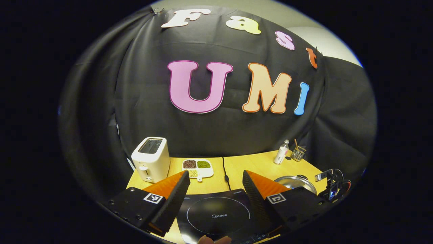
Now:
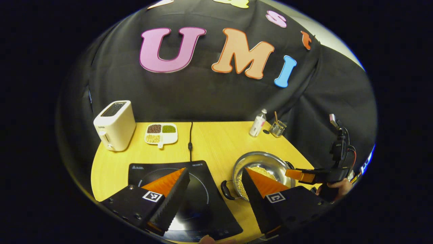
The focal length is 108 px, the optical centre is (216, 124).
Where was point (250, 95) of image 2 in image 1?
[273, 128]
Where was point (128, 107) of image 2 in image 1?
[165, 145]
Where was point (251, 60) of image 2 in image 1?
[274, 95]
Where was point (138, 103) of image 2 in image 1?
[170, 139]
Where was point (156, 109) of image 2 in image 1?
[188, 145]
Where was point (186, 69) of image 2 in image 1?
[218, 109]
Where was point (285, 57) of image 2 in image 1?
[301, 84]
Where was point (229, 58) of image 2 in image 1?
[257, 97]
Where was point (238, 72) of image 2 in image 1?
[265, 109]
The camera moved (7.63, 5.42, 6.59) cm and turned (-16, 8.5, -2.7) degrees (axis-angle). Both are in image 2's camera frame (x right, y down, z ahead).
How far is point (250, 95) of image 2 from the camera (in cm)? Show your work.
Match in image 1: (273, 128)
Lens distortion: too large to triangulate
Estimated depth ≈ 60.4 cm
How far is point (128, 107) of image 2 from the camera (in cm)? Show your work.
Match in image 1: (165, 145)
Lens distortion: too large to triangulate
Estimated depth ≈ 34.7 cm
